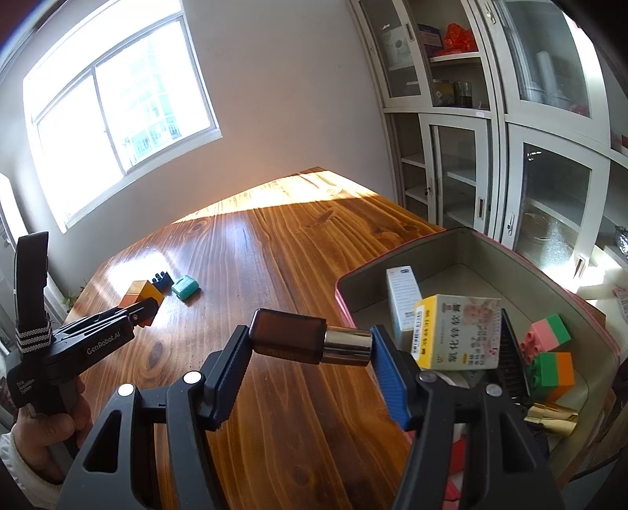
How far into the scene is the spot at (471, 95), counting from the camera?
approx. 0.718 m
How far into the scene is the spot at (260, 145), counting from the camera?
approx. 1.189 m
How far into the scene is the spot at (168, 390), counting from the camera?
approx. 0.061 m
How far into the scene is the spot at (396, 450), counting from the camera?
approx. 0.132 m
How far into the scene is the spot at (128, 312), counting from the camera?
approx. 0.164 m
How far into the scene is the spot at (278, 283), counting from the camera?
approx. 0.331 m
